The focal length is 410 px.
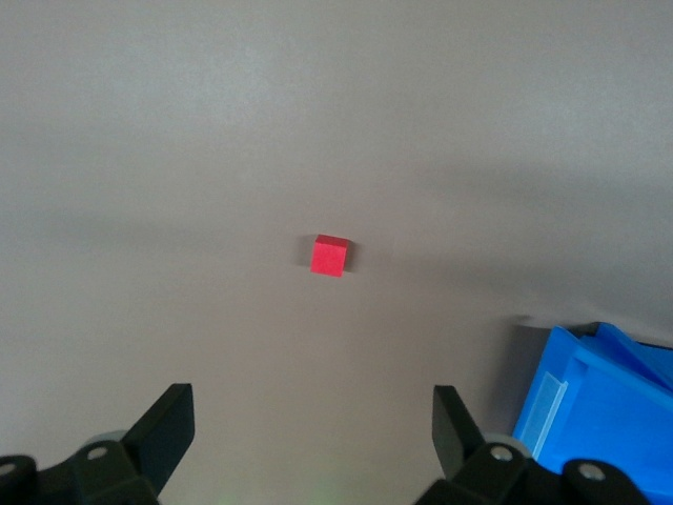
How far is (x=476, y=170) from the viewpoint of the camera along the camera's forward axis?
0.435 meters

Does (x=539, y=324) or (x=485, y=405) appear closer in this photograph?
(x=539, y=324)

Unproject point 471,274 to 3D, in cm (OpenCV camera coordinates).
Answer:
(15.2, 2.0, 46.9)

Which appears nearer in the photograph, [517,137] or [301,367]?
[517,137]

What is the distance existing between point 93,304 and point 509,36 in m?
0.575

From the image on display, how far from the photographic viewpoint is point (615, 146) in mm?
415

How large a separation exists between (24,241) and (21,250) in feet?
0.048

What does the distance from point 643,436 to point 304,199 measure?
51.2 cm

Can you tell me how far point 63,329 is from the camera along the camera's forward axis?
0.542 metres

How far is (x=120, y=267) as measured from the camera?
0.506 meters

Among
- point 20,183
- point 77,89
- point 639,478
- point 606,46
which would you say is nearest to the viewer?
point 606,46

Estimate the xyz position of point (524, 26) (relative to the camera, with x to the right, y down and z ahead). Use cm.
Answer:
(17.9, -22.3, 39.1)

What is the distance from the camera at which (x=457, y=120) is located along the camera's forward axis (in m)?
0.422

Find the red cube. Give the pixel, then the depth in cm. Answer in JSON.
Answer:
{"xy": [331, 256], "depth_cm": 44.5}

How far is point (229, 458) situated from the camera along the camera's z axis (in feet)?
1.910

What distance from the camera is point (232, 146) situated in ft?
1.478

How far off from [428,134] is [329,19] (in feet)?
0.497

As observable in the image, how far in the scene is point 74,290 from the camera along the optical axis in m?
0.522
